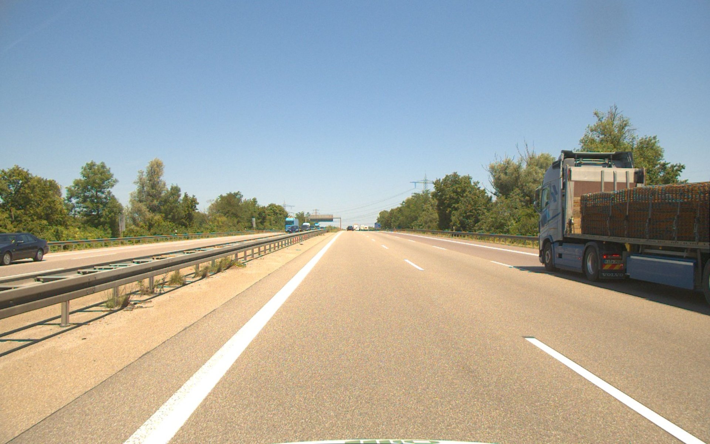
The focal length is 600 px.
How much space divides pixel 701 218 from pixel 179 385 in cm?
1086

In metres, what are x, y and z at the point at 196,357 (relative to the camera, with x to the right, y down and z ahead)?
(-1.84, 1.49, 6.68)

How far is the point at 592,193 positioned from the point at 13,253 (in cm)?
2525

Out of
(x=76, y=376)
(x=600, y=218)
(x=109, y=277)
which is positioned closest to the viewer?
(x=76, y=376)

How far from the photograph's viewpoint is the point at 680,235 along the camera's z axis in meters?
12.9

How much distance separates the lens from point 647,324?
9365mm

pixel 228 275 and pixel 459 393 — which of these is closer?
pixel 459 393

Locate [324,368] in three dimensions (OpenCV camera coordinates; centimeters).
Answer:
(-38, 149, 626)

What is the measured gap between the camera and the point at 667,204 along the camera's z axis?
13461 mm

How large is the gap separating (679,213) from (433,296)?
5.65m

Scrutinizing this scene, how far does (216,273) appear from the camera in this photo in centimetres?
1817

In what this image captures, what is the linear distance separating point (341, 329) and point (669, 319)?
5573 mm

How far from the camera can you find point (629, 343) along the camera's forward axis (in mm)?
7858

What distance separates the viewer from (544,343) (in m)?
7.78

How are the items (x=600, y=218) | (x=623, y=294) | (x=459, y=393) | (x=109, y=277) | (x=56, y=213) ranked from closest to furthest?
(x=459, y=393) < (x=109, y=277) < (x=623, y=294) < (x=600, y=218) < (x=56, y=213)

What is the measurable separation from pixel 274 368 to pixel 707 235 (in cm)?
975

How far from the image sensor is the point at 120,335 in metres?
8.07

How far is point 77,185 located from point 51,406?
2844 inches

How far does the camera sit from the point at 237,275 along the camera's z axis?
1725cm

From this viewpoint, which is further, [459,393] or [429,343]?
[429,343]

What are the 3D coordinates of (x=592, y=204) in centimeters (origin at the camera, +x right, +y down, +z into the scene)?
(701, -39, 1811)

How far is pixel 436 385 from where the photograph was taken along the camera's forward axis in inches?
224

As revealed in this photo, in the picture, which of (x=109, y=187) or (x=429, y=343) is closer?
(x=429, y=343)
